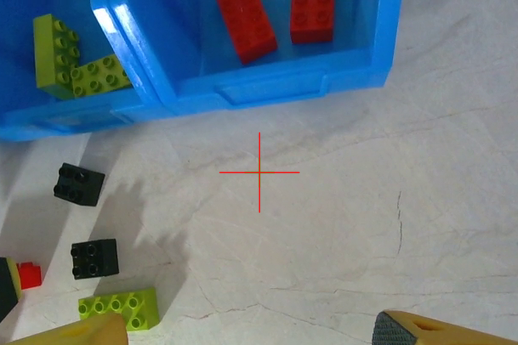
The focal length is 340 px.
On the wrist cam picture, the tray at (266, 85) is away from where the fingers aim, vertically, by 4.6 cm up.
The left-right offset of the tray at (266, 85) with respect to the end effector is 1.2 cm to the right.
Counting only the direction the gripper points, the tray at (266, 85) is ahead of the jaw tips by 16.9 cm.
